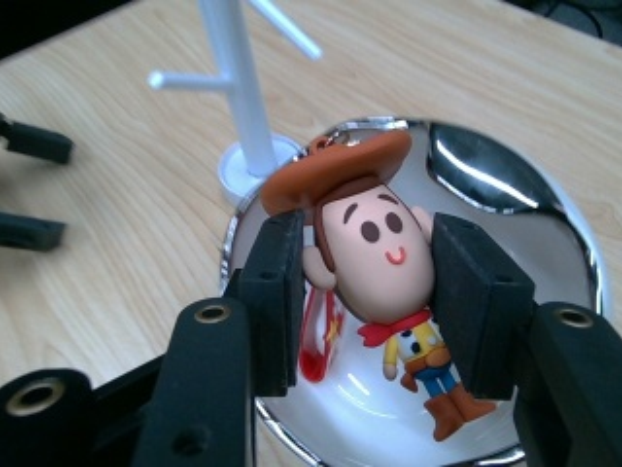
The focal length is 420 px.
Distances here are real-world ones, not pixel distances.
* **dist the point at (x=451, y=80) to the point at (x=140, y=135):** 25 cm.
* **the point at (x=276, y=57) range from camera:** 37 cm.
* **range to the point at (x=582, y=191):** 26 cm.
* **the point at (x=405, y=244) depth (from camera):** 9 cm.
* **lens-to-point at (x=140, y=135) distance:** 34 cm.
